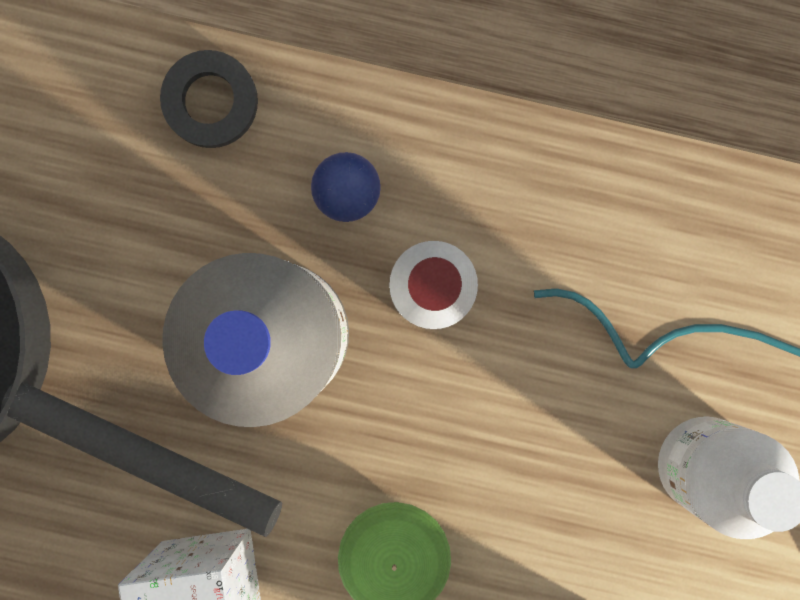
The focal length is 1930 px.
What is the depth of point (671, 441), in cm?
117.8
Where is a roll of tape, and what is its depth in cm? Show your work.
Pixel: (180, 87)
Edge pixels: (174, 64), (243, 133)
Span in pixels = sqrt((243 - 174)**2 + (133 - 64)**2) = 98 px
True span ~ 6.0 cm
Depth = focal length * true span / span in pixels = 1930 * 6.0 / 98 = 118.2 cm
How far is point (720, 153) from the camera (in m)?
1.20
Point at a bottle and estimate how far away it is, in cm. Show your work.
Pixel: (433, 284)
Edge pixels: (390, 285), (477, 285)
Span in pixels = 477 - 390 = 87 px
True span ~ 5.0 cm
Depth = focal length * true span / span in pixels = 1930 * 5.0 / 87 = 110.9 cm
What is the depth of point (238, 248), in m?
1.20
